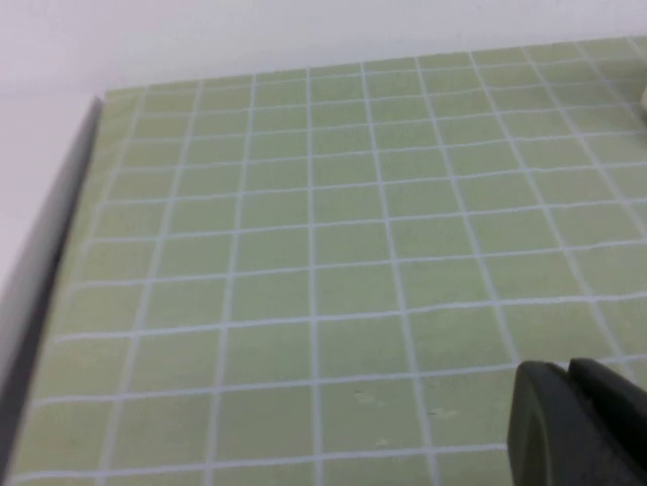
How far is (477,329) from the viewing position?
31.9cm

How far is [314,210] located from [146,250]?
11.3cm

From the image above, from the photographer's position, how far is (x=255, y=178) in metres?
0.442

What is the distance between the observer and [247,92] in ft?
1.775

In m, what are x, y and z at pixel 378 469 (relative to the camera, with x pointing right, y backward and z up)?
(0.026, -0.267, -0.095)

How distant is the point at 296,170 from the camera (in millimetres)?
445

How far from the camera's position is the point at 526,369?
0.108m

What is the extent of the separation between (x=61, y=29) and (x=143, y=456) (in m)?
0.425

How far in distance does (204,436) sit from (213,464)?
1.6 cm

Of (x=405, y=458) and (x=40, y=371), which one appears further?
(x=40, y=371)

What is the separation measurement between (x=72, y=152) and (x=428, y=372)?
34.9 centimetres

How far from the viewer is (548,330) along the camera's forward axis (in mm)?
314

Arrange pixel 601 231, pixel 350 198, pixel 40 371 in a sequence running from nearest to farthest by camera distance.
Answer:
pixel 40 371
pixel 601 231
pixel 350 198

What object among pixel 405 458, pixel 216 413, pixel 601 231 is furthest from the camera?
pixel 601 231

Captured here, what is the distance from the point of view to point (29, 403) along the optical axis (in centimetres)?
31.2

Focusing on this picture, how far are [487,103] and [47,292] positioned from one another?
0.359 m

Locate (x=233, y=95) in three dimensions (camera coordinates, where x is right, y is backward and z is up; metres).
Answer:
(-0.076, -0.540, 0.137)

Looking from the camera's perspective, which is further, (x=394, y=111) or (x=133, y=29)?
(x=133, y=29)

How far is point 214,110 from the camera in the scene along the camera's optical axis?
52.3 cm

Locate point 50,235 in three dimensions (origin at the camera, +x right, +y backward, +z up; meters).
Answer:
(-0.193, -0.440, 0.011)

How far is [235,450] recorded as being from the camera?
0.281 m

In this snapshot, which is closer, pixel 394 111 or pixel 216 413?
pixel 216 413

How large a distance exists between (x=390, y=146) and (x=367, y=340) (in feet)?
0.616
